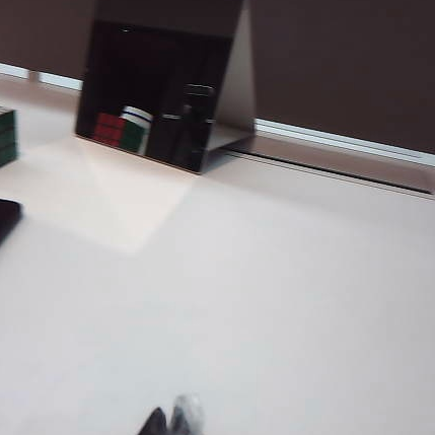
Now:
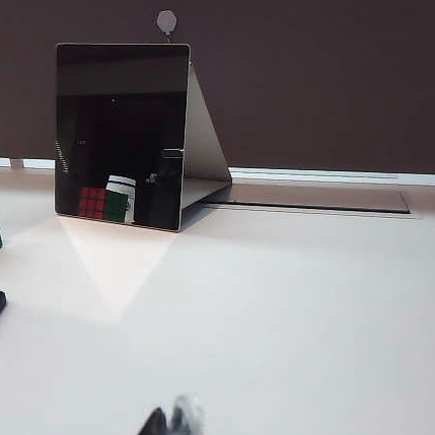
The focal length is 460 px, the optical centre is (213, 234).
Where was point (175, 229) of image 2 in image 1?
[197, 171]
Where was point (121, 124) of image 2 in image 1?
[157, 50]
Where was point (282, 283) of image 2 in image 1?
[302, 242]
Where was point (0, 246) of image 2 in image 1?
[15, 158]
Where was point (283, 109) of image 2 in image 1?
[322, 65]
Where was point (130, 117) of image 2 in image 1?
[168, 44]
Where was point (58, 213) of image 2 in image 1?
[76, 134]
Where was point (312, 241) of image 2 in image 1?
[334, 206]
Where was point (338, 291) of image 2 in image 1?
[357, 259]
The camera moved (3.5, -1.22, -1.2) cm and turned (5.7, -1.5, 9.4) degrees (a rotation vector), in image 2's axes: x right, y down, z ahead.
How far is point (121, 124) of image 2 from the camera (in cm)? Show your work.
In image 1: (157, 50)
Lens distortion: small
With the camera's turn undone = (157, 50) rotated by (-5.7, 1.5, -9.4) degrees = (146, 112)
Disparity in x = 146 - 121 = 25 px
Pixels from centre = 146 - 213 = -67 px
Depth = (focal length * move right - pixels from centre * move ahead) / disparity = (460 * 3.5 - (-67) * (-1.2)) / 25 = (1610 - 80.4) / 25 = 1529.6 / 25 = 61.2 cm
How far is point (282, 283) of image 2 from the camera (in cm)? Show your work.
In image 1: (302, 242)
Lens distortion: small
With the camera's turn undone = (302, 242) rotated by (-5.7, 1.5, -9.4) degrees = (319, 272)
Disparity in x = 319 - 282 = 37 px
Pixels from centre = 319 - 213 = 106 px
Depth = (focal length * move right - pixels from centre * move ahead) / disparity = (460 * 3.5 - 106 * (-1.2)) / 37 = (1610 - (-127.2)) / 37 = 1737.2 / 37 = 47.0 cm
